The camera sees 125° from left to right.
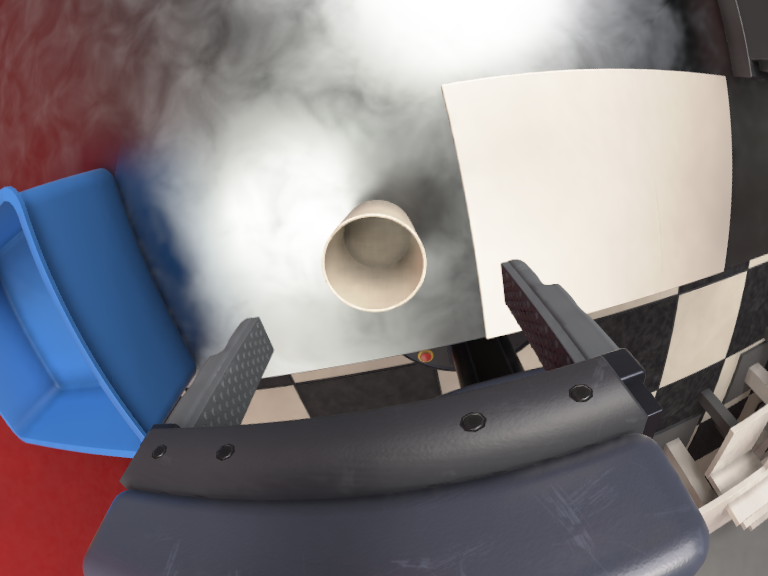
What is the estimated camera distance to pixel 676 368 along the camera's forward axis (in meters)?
1.42

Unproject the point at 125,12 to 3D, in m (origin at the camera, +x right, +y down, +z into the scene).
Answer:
(-0.252, -0.268, 0.202)

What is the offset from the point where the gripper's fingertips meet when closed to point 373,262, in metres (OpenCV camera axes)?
(-0.007, -0.032, 0.147)

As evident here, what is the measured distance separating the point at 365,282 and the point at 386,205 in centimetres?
6.3

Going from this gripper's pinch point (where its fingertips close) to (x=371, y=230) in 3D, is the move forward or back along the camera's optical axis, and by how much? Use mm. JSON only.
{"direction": "forward", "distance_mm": 135}

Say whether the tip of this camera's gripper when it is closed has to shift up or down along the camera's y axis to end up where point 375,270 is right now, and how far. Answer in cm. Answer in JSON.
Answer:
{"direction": "up", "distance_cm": 2.5}

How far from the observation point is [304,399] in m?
1.48

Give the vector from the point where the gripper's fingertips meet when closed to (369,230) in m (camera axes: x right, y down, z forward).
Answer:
(-0.010, -0.057, 0.135)

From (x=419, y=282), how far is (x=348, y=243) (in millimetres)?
86

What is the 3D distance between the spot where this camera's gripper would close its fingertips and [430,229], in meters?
0.16

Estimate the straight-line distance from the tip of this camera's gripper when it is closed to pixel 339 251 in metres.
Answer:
0.13

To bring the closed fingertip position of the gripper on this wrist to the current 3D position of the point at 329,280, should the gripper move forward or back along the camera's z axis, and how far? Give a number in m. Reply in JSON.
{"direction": "forward", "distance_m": 0.084}

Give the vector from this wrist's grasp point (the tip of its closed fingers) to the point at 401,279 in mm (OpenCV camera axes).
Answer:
(15, -16, 115)

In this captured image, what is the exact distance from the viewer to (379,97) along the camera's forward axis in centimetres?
25.2

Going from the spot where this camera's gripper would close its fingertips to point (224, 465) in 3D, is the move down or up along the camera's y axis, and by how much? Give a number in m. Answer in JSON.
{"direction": "down", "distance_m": 0.026}

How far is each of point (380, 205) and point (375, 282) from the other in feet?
0.20

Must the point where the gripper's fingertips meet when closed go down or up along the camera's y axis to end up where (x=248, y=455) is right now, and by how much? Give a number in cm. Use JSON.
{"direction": "down", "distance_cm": 2.4}

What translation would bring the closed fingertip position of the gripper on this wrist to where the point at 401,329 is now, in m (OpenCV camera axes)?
(0.019, 0.031, 0.185)

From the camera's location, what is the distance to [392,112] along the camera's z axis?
10.12 inches

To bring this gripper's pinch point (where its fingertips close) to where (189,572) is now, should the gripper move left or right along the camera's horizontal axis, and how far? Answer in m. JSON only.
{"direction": "left", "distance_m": 0.029}
